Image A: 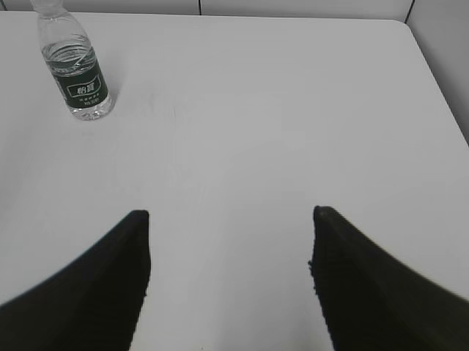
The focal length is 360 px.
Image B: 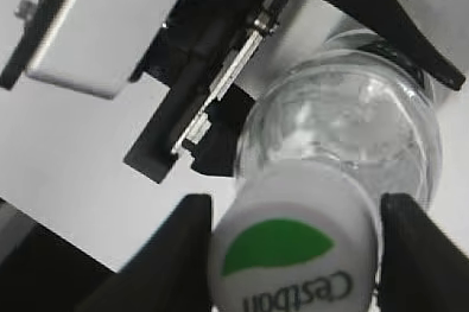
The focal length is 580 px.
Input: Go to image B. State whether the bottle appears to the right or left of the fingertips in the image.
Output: right
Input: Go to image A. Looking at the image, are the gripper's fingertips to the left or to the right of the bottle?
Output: right
